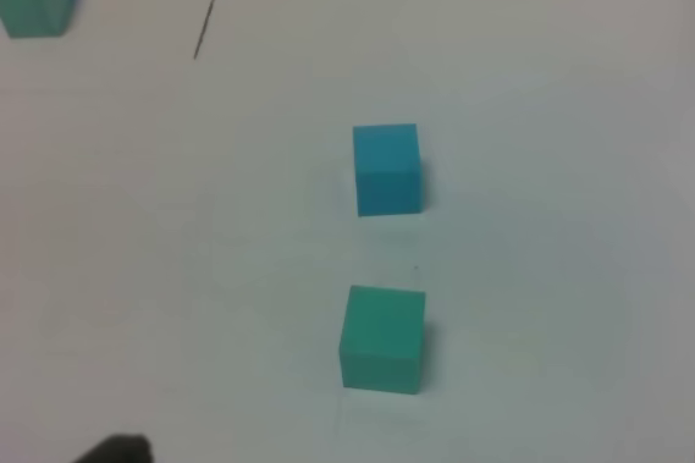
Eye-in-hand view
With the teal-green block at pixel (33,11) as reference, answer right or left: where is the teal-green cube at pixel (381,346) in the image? right
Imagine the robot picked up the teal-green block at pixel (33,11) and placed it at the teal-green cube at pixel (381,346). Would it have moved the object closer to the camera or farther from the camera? closer
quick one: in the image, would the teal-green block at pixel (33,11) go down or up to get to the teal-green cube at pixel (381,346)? down
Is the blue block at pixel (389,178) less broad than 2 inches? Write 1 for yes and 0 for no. 1
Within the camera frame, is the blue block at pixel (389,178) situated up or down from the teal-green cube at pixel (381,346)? up
